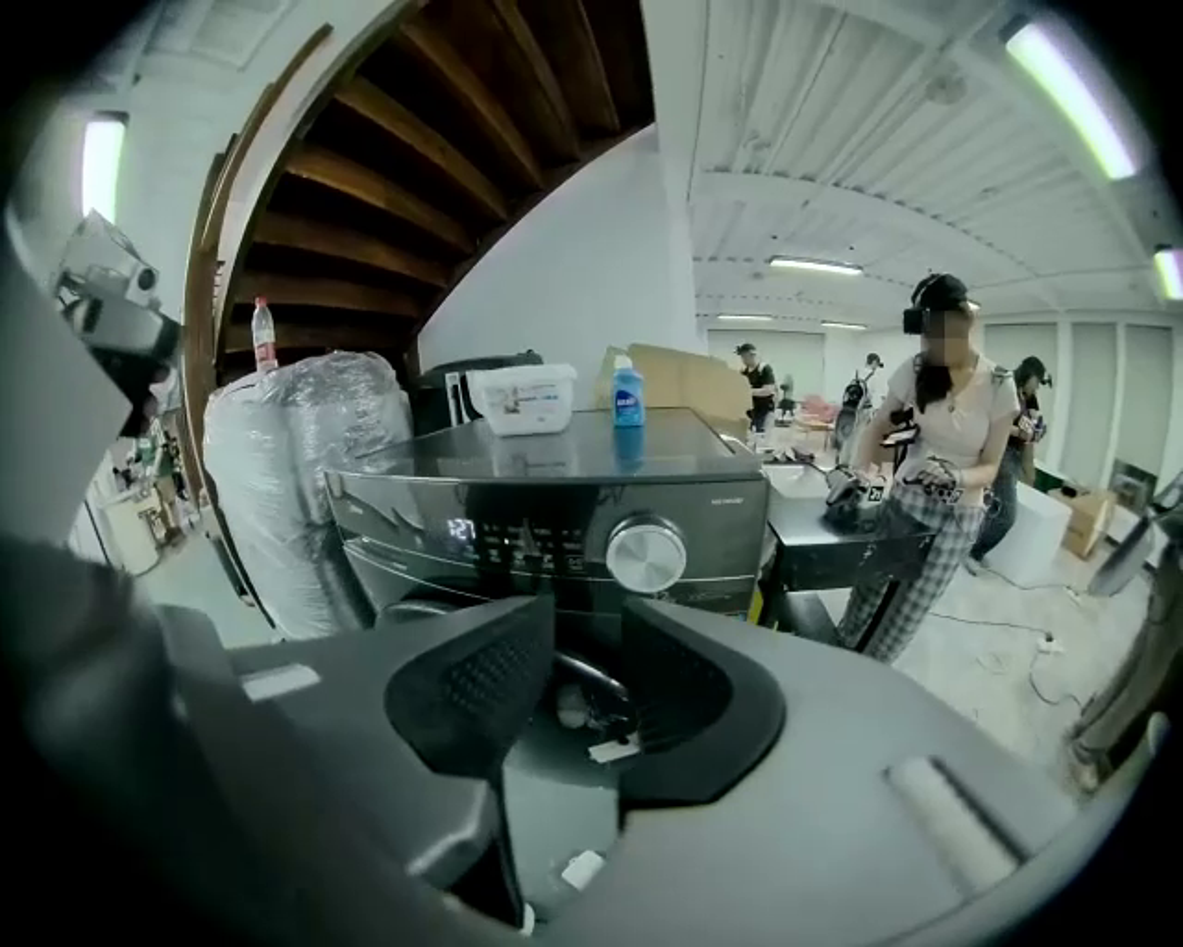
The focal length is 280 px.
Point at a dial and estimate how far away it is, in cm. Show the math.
Location: (644, 553)
Opposite edges: (605, 554), (686, 554)
Span in pixels = 686 − 605 = 81 px
Real span ≈ 6.3 cm
Depth = focal length × real span ÷ span in pixels = 280 × 6.3 ÷ 81 = 21.8 cm
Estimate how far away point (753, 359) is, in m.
2.782
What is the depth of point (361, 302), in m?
1.125
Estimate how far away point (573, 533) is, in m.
0.234
